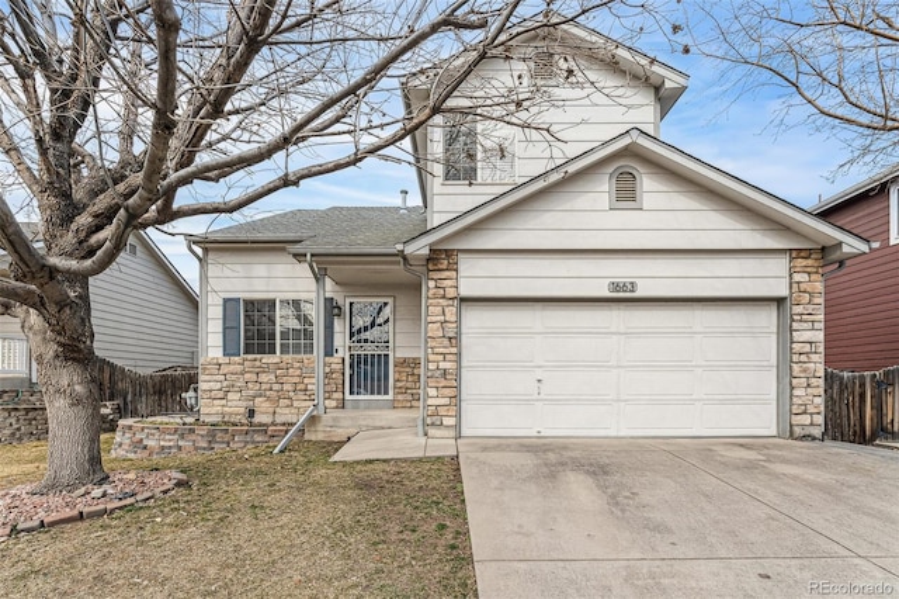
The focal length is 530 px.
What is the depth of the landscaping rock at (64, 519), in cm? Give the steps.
Edges: (43, 522), (80, 514)
Actual size ≈ 34.5 cm
Apparent size = √((80 - 43)² + (522 - 514)²) = 38 px
Depth = focal length × actual size / apparent size = 530 × 34.5 / 38 = 481.2 cm
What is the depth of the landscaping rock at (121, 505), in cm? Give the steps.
Edges: (106, 510), (136, 498)
Actual size ≈ 31.0 cm
Apparent size = √((136 - 106)² + (510 - 498)²) = 32 px
Depth = focal length × actual size / apparent size = 530 × 31.0 / 32 = 513.4 cm
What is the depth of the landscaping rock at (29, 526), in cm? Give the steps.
Edges: (16, 529), (43, 523)
Actual size ≈ 24.6 cm
Apparent size = √((43 - 16)² + (529 - 523)²) = 28 px
Depth = focal length × actual size / apparent size = 530 × 24.6 / 28 = 465.6 cm
